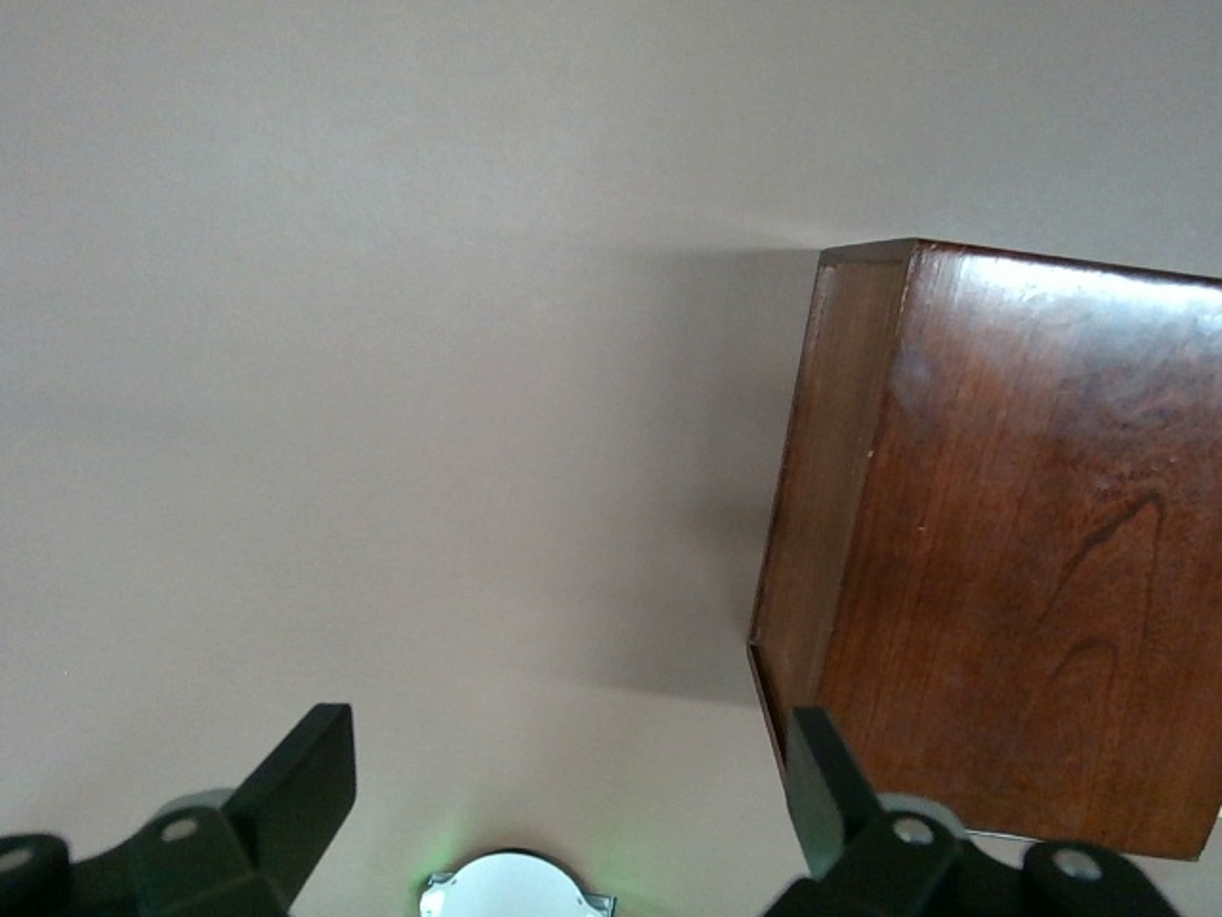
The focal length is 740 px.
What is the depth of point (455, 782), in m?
0.707
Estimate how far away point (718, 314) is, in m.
0.590
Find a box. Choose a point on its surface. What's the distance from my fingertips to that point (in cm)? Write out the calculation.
Where the fingertips would meet: at (570, 746), depth ≈ 16.4 cm
Box: at (1012, 554), depth ≈ 41.1 cm
Forward = object depth - fingertip depth = 41.1 - 16.4 = 24.7 cm
Right of the fingertips ≈ 23.2 cm
Down from the fingertips ≈ -1.3 cm
Distance = √(forward² + right² + down²) = √(24.7² + 23.2² + (-1.3)²) = 33.9 cm
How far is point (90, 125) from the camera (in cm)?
57.1
